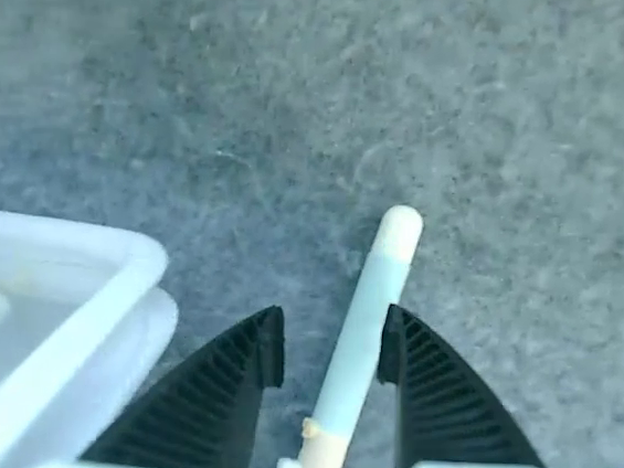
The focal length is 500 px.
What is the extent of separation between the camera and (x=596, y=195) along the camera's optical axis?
14.2 cm

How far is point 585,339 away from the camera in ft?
0.46

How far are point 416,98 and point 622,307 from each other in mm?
83

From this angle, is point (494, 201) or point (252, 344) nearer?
point (252, 344)

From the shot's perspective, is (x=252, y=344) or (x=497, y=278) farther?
(x=497, y=278)

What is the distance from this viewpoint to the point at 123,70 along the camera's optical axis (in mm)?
159

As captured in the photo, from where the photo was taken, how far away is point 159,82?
158mm

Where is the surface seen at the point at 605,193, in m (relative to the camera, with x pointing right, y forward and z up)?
(0.084, 0.142, 0.012)

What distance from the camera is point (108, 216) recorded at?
0.16 m

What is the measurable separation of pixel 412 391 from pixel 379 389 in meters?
0.05

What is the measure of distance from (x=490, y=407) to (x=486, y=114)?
0.292 feet

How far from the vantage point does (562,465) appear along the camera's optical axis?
13.8 cm

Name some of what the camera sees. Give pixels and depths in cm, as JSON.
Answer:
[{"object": "white pen", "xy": [366, 328], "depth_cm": 13.9}]

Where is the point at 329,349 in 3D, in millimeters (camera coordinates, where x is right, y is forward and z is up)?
(5, 147, -34)

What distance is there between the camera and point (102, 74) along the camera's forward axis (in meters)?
0.16

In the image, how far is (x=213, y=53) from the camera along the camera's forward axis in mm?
156

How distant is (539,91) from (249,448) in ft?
0.41

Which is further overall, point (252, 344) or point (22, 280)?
point (22, 280)
